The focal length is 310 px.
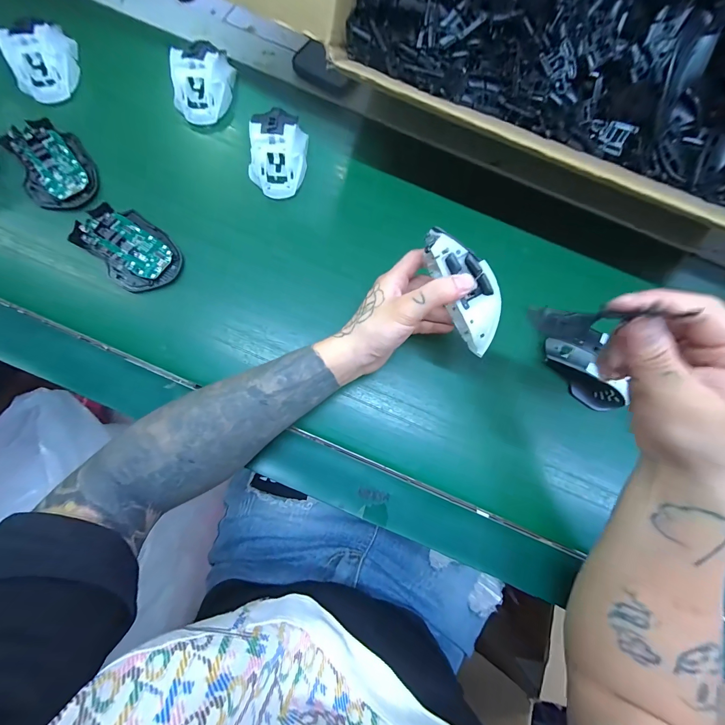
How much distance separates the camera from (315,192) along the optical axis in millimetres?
378

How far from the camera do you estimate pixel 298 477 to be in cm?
33.4

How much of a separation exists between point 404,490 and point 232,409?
0.614 ft

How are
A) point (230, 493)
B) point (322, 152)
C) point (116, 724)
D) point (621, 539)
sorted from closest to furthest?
point (116, 724)
point (621, 539)
point (322, 152)
point (230, 493)

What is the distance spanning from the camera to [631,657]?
22.7 cm

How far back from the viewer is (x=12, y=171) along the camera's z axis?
13.99 inches

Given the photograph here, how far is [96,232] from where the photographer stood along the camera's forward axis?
1.113 feet

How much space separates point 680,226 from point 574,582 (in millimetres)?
452

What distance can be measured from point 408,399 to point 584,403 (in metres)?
0.20

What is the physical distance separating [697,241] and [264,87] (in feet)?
1.99

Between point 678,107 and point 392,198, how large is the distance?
307 mm

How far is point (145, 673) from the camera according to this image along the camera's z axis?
6.75 inches

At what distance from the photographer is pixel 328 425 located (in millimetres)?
327

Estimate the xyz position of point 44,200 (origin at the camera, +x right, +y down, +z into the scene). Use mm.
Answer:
(-364, -186, 352)

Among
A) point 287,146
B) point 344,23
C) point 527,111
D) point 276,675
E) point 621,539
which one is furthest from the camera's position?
point 287,146

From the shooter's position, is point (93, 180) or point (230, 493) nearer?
point (93, 180)

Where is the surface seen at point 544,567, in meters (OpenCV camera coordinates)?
(0.175, 0.197, 0.296)

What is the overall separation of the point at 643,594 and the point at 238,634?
0.958 ft

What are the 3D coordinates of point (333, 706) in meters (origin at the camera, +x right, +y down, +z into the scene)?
(-0.021, 0.249, 0.223)

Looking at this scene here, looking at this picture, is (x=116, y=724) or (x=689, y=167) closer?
(x=116, y=724)

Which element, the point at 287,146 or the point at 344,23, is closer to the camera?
the point at 344,23

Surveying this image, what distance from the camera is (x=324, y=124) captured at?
16.50 inches

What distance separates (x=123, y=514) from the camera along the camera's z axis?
23.1cm
